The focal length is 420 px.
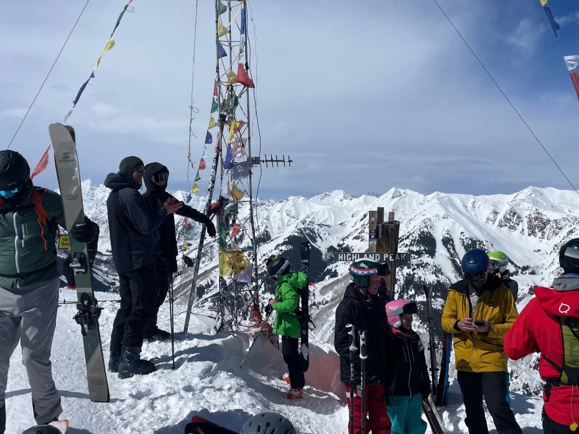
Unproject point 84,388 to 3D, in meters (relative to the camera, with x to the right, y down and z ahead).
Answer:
(-2.48, 2.07, 5.12)

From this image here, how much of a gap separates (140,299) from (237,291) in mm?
3625

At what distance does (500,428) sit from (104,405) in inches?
170

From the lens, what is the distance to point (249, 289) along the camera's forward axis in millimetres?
8986

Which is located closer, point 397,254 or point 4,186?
point 4,186

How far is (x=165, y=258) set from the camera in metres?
6.19

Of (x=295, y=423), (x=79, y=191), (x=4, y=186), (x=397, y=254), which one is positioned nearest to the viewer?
(x=4, y=186)

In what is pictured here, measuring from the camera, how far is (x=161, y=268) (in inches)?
242

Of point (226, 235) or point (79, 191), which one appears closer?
point (79, 191)

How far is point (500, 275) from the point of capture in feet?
19.4

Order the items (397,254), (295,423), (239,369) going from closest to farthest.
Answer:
(295,423) → (239,369) → (397,254)

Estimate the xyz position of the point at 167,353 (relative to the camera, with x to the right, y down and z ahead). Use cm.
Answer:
(-190, 213, 658)

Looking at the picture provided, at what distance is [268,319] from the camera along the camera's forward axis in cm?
790

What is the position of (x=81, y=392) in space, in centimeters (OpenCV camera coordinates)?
(-245, 207, 500)

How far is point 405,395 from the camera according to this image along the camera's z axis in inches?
192

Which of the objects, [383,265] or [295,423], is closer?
[295,423]

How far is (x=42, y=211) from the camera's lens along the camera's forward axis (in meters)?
4.02

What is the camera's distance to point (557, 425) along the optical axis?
10.5 feet

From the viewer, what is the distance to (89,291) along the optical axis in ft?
14.4

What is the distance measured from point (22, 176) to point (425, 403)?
17.7 feet

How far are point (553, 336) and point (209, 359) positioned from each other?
4.74m

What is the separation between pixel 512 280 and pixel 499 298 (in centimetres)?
164

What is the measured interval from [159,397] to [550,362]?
13.9ft
